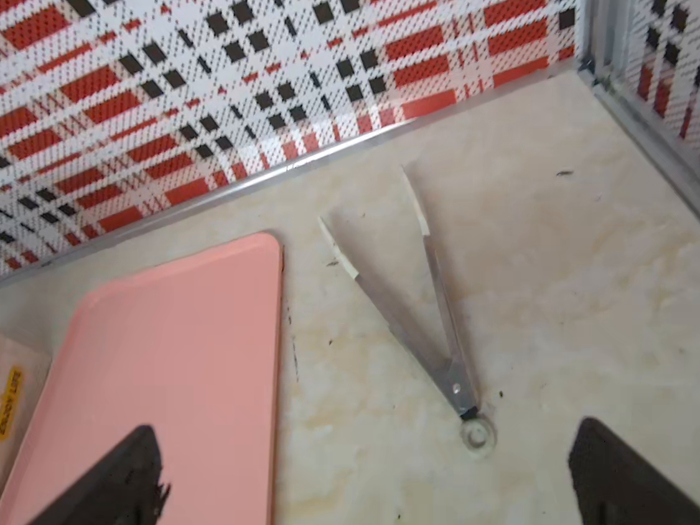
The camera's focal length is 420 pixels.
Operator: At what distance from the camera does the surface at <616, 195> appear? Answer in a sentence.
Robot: The estimated depth of the surface at <616, 195> from the camera is 346 mm.
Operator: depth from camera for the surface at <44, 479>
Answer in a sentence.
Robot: From the viewpoint of this photo, the surface at <44, 479> is 413 mm away.
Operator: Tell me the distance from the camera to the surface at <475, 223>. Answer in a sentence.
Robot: The picture puts the surface at <475, 223> at a depth of 385 mm.
